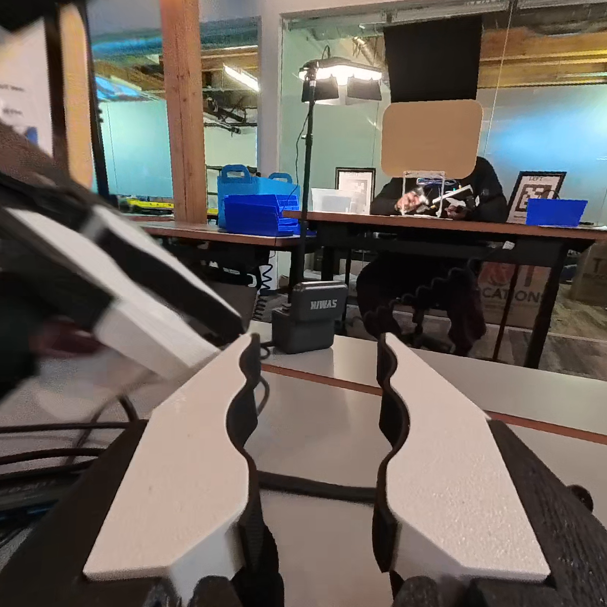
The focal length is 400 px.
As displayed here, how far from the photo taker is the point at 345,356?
49.3 centimetres

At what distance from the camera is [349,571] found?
0.587 feet

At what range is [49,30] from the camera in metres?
0.48

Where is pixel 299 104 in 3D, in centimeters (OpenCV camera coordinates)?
(-1.8, -173.8, 400.9)

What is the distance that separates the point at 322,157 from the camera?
3.98 meters

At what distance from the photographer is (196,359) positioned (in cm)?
14.7

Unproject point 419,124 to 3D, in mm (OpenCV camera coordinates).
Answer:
(410, -600, 1506)

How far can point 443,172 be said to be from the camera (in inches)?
59.79

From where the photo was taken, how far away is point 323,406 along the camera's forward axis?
1.173 ft

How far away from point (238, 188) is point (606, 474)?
7.066 ft

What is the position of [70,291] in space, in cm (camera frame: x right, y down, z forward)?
(-7.2, -0.2, 12.8)

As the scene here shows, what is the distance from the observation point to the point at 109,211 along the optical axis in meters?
0.20

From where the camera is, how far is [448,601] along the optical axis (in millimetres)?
57
